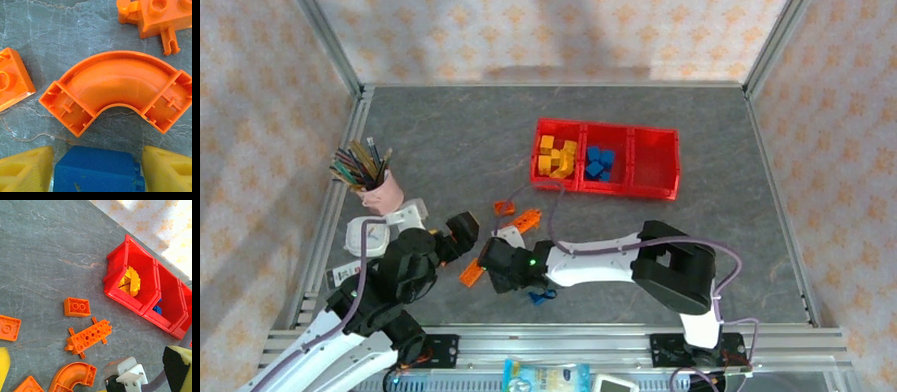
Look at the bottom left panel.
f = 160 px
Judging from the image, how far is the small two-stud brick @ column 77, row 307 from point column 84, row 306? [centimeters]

About 1.7 cm, straight-line.

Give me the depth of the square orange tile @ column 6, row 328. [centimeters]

That's 22.0 cm.

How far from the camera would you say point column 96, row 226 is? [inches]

It's 19.9 in away.

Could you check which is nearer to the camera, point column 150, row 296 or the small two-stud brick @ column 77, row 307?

The small two-stud brick @ column 77, row 307 is the nearer one.

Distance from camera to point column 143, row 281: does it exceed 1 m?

no

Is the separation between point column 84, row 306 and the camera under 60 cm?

yes

